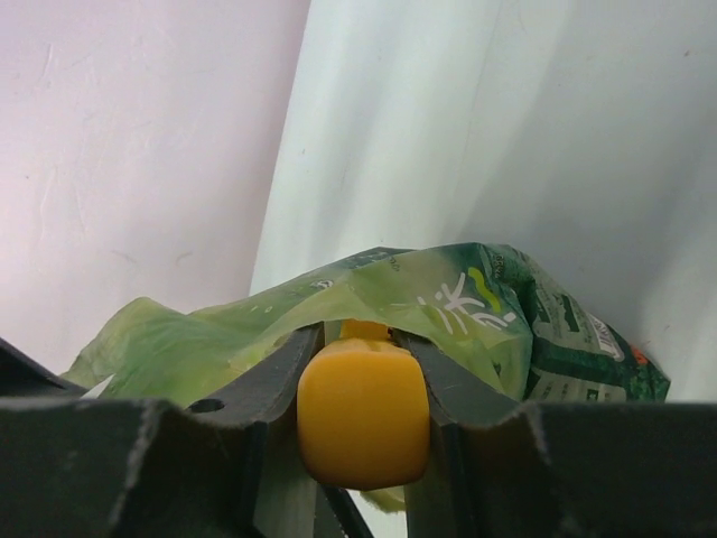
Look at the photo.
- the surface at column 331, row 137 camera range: 601mm.
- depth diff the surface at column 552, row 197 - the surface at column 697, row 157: 73mm.
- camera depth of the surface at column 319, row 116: 638mm.
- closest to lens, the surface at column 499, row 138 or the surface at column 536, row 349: The surface at column 536, row 349.
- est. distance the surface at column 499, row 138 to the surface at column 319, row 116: 359mm.
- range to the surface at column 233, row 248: 835mm.
